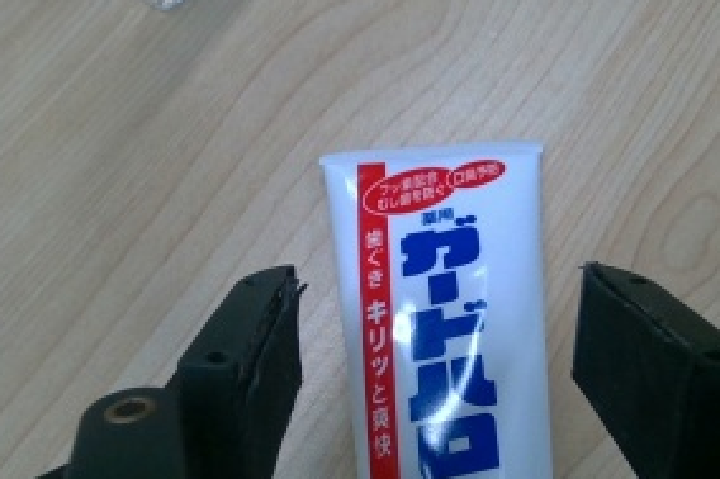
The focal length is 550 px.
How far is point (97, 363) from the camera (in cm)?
15.8
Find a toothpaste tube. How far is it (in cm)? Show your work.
Location: (434, 206)
Edges: (349, 366), (544, 358)
Apparent size = sqrt((544 - 349)**2 + (366 - 358)**2) = 195 px
True size ~ 4.7 cm
Distance from the camera = focal length * true size / apparent size = 550 * 4.7 / 195 = 13.3 cm
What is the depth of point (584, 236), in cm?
15.3
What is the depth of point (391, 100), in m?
0.164
